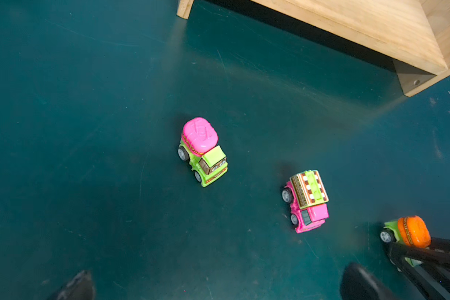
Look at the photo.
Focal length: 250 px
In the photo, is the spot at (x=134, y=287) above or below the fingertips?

below

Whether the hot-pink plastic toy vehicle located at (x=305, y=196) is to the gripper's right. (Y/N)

Y

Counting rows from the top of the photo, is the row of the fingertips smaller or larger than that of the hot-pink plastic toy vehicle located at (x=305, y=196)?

larger

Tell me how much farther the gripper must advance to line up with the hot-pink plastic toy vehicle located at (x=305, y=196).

11.3 centimetres

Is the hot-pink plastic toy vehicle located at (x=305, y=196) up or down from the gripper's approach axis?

down

